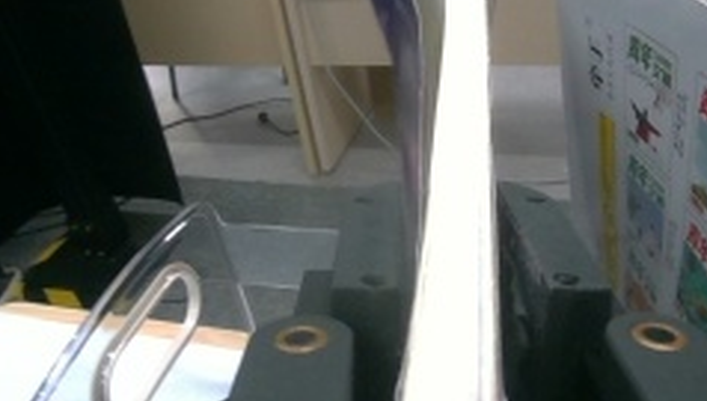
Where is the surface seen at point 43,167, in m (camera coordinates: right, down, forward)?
(-0.733, -0.078, 1.562)

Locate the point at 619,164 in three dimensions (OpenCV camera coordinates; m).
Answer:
(0.078, -0.010, 0.185)

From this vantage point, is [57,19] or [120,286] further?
[57,19]

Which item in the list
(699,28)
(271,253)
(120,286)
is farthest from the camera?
(271,253)

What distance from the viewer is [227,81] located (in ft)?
7.945

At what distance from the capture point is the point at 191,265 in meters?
0.338

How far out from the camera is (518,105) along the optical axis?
6.542 ft

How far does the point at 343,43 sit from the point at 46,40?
64.6 cm

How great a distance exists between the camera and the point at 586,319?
0.074m

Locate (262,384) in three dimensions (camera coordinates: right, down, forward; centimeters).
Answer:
(-0.9, 1.8, 6.3)

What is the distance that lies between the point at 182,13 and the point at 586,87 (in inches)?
63.77

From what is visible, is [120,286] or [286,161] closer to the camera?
[120,286]

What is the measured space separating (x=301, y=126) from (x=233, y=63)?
9.49 inches

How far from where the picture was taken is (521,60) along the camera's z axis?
1.444 m

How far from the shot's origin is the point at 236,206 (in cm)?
175.1

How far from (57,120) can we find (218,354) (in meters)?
1.174

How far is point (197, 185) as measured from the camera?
186.8 cm

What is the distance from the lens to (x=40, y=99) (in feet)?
4.543

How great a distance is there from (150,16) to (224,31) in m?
0.212

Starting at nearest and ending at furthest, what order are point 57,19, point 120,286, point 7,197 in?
point 120,286 → point 57,19 → point 7,197

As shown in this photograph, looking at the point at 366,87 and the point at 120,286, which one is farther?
the point at 366,87

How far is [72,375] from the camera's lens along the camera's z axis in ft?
0.829

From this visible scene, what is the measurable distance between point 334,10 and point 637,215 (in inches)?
55.89
